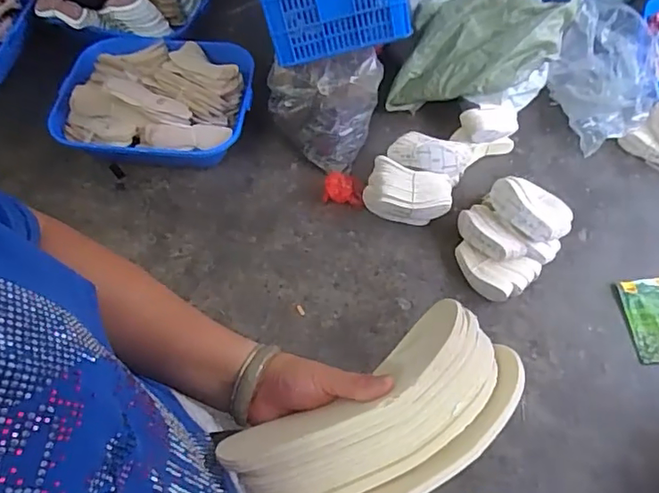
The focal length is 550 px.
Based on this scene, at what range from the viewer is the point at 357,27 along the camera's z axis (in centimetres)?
159.1

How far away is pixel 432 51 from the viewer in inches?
75.51

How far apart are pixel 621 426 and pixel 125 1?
2092mm

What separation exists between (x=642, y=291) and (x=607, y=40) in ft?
3.039

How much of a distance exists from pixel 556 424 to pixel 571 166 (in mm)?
889

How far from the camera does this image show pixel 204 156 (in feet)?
5.684

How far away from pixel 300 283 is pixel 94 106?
90.0cm

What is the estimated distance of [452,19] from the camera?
1877 millimetres

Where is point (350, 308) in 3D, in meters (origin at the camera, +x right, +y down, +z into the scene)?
(0.060, 0.183, 1.618)

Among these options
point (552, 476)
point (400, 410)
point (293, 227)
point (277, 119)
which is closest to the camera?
point (400, 410)

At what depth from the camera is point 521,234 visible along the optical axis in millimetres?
1556

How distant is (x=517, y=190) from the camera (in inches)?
61.35

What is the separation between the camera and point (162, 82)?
182.5cm

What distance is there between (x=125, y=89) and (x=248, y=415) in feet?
5.340

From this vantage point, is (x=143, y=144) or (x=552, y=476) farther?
(x=143, y=144)

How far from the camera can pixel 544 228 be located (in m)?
1.518

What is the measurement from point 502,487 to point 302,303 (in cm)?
70.1

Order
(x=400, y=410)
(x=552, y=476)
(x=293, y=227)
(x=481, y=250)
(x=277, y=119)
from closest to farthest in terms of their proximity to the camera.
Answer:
(x=400, y=410) → (x=552, y=476) → (x=481, y=250) → (x=293, y=227) → (x=277, y=119)

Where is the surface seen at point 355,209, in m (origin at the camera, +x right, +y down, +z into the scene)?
(0.083, -0.121, 1.777)

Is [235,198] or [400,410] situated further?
[235,198]

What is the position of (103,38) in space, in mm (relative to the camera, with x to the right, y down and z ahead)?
(-837, -771, 2035)

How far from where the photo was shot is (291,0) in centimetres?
155.4

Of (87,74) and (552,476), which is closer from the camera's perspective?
(552,476)
